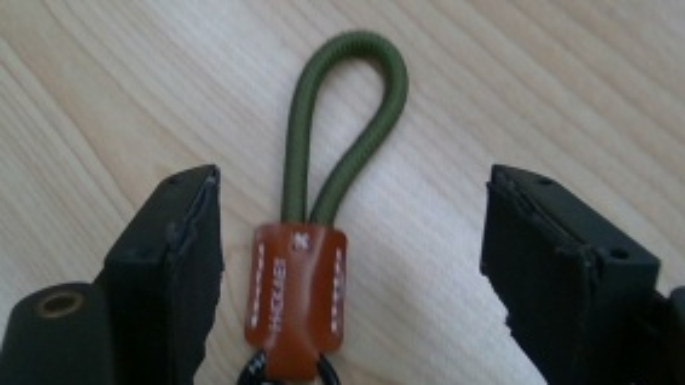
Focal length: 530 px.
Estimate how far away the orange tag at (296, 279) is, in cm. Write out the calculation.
Real size ≈ 4.0 cm
Edges: (291, 379), (299, 222)
Apparent size = √((299 - 291)² + (379 - 222)²) = 157 px
Distance from the camera = focal length · real size / apparent size = 530 · 4.0 / 157 = 13.5 cm
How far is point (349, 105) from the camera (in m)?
0.163
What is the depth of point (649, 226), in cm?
15.2
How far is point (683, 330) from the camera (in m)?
0.062
